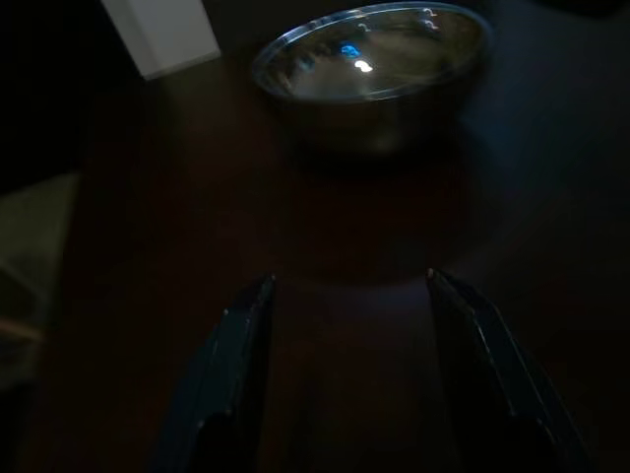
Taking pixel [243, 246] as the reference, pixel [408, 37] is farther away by 5.6 cm.
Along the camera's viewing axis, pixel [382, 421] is 15.5 cm out.
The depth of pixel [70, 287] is 26.2 cm.
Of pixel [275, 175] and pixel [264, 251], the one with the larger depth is pixel [275, 175].
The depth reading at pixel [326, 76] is 32.4 cm.
